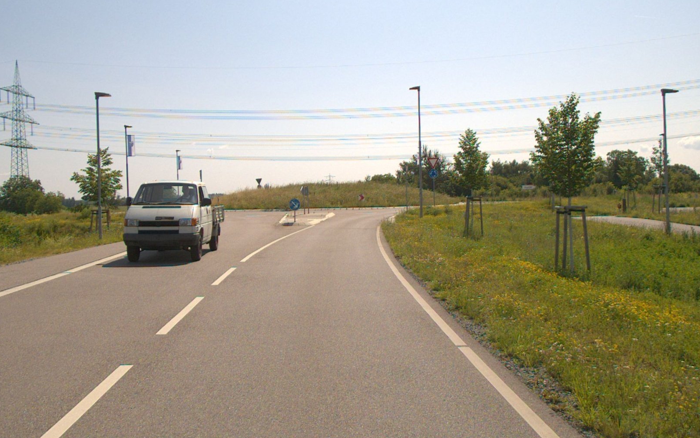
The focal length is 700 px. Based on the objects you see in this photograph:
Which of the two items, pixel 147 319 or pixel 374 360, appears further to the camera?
pixel 147 319

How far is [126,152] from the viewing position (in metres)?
50.5

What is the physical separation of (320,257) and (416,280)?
17.8 feet

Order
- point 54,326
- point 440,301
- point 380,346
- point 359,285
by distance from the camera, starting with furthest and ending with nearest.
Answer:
point 359,285
point 440,301
point 54,326
point 380,346

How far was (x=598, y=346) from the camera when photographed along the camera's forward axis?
6.85 m

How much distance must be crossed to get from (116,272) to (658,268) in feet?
38.9

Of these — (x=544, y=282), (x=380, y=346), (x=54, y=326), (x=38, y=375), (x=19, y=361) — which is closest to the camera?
(x=38, y=375)

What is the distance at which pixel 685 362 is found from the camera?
21.3ft

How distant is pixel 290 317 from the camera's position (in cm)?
907

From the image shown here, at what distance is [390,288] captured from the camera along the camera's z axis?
1182 cm

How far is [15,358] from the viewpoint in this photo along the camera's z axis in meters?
6.84

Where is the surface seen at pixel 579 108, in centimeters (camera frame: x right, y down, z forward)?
(522, -238, 1601)

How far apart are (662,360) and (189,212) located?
12.9m

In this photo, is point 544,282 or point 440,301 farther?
point 544,282

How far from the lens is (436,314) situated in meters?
9.28

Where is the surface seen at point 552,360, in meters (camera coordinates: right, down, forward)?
(1.80, 1.20, 6.33)

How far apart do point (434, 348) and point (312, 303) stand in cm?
320

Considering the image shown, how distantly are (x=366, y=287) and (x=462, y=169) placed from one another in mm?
19844

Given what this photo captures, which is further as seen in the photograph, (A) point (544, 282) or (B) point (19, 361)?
(A) point (544, 282)

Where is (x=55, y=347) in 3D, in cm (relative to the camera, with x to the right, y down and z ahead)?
(-305, 126, 722)

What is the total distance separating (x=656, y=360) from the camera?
256 inches

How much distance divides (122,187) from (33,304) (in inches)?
865

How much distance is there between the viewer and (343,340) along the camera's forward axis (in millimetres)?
7554
